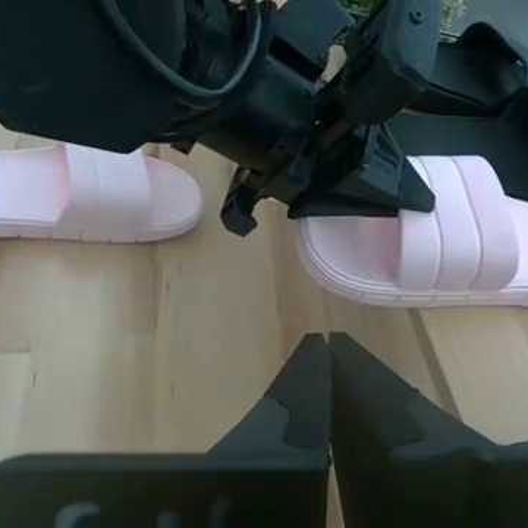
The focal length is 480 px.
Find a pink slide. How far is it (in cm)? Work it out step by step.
Position in the image: (497, 250)
Opposite edges: (462, 157), (462, 304)
Apparent size = 304 - 157 = 147 px
True size ≈ 8.7 cm
Depth = focal length × true size / apparent size = 480 × 8.7 / 147 = 28.4 cm
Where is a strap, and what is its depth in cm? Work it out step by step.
Position in the image: (109, 181)
Opposite edges: (68, 190), (150, 195)
Apparent size = √((150 - 68)² + (195 - 190)²) = 82 px
True size ≈ 6.7 cm
Depth = focal length × true size / apparent size = 480 × 6.7 / 82 = 39.2 cm
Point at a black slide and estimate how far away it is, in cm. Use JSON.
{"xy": [487, 66], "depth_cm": 45.5}
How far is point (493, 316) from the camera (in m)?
0.316
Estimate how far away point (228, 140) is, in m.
0.226
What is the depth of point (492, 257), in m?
0.261
